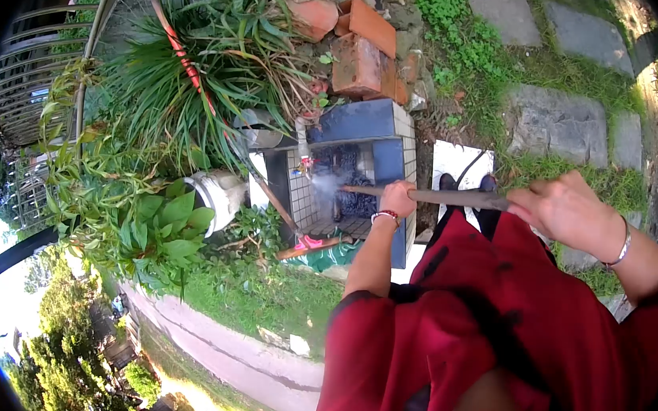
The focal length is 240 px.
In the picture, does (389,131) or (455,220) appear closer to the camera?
(455,220)

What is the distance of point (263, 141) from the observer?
0.78 metres

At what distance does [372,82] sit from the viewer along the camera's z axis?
0.70 m

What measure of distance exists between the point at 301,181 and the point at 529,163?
1.32m

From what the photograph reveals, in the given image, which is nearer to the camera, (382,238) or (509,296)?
(509,296)

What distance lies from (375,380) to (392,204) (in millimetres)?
387

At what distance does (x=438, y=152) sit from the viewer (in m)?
1.22

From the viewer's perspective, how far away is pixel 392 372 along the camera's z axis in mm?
179

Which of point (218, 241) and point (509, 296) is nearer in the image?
point (509, 296)

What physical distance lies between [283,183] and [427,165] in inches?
30.10

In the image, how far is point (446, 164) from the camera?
1.21 metres

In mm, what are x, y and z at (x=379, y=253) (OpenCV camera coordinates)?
(93, 88, 439)

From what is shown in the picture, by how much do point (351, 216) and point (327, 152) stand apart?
368mm

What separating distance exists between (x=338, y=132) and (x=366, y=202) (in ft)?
1.94

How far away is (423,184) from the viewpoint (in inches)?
49.23

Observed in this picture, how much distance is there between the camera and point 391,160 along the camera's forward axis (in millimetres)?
849

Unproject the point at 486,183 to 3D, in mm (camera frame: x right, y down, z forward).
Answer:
(891, -128, 1169)

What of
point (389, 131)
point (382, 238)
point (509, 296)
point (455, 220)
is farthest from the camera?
point (389, 131)

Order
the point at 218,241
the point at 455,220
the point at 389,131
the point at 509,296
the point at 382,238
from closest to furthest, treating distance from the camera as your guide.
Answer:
the point at 509,296 < the point at 382,238 < the point at 455,220 < the point at 389,131 < the point at 218,241

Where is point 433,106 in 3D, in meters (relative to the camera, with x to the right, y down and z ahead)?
(0.480, -0.459, 0.991)

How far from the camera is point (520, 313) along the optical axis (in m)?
0.17

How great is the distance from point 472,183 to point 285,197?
1003mm

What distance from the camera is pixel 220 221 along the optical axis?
100.4 centimetres
